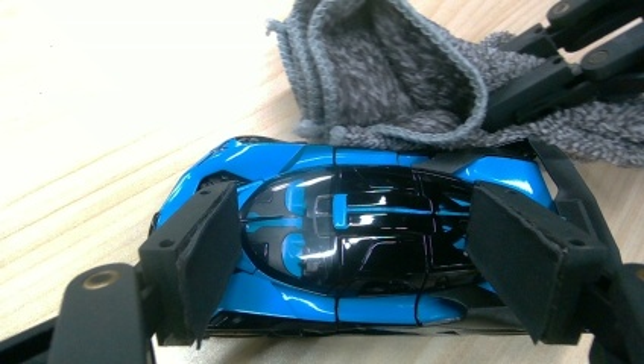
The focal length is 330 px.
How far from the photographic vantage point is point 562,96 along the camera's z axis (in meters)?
0.12

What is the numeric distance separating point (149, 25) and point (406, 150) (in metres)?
0.16

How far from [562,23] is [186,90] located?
0.553 feet

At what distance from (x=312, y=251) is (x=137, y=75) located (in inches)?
5.32

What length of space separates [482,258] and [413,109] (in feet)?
0.23

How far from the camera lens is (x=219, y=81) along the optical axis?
16.5 cm

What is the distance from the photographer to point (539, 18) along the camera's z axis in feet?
0.74

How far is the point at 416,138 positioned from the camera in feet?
0.35

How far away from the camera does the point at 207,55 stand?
17.3 centimetres

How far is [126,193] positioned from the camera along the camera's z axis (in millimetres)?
132

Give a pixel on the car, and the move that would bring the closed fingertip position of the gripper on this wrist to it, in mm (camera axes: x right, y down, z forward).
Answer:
(357, 243), offset (0, 9, -26)

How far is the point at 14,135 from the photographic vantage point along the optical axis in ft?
0.46

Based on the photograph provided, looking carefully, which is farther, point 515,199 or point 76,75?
point 76,75

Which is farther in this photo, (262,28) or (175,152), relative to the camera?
(262,28)

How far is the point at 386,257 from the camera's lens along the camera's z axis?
8.7 centimetres

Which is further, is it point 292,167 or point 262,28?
point 262,28

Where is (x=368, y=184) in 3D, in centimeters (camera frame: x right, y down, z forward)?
(1.3, 0.1, 9.7)

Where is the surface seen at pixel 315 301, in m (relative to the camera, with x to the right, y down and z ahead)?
(-0.002, 0.031, 0.086)
